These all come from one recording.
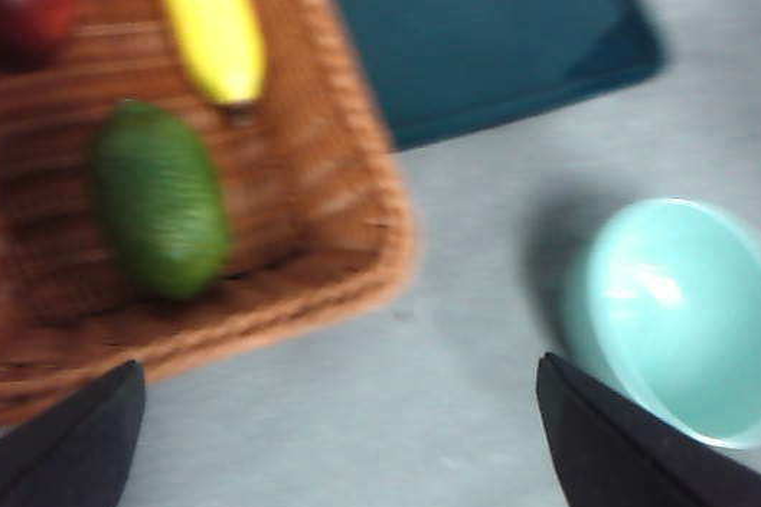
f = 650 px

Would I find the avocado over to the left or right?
left
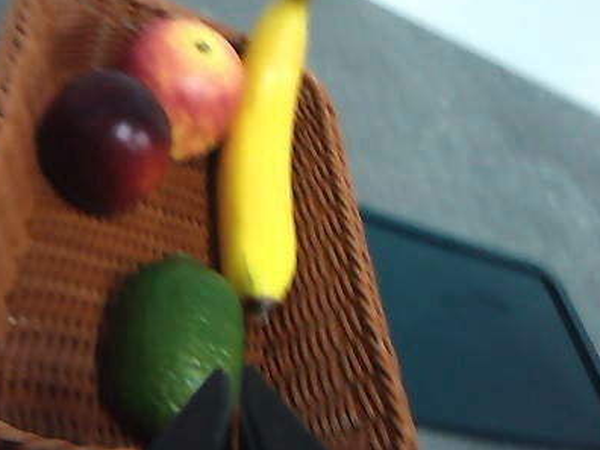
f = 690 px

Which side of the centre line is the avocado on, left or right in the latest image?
left
